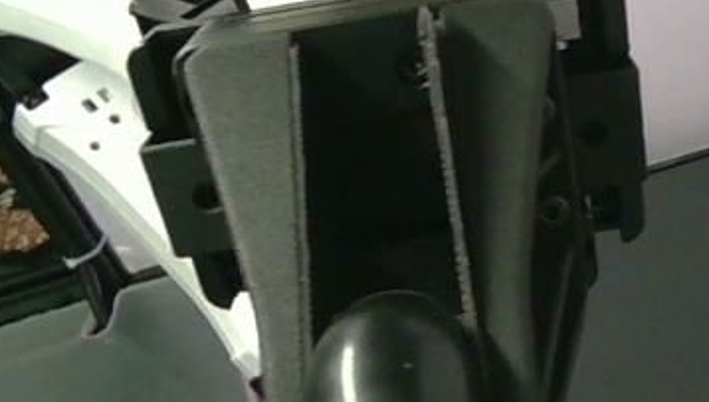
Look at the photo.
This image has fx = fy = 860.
**which one is more distant point x=280, y=363 or point x=109, y=333**
point x=109, y=333

**Which one is more distant from the lens: point x=478, y=78 or point x=603, y=309?**
point x=603, y=309

**i need the depth for point x=664, y=365
Report lengths in metres.**
0.575 m

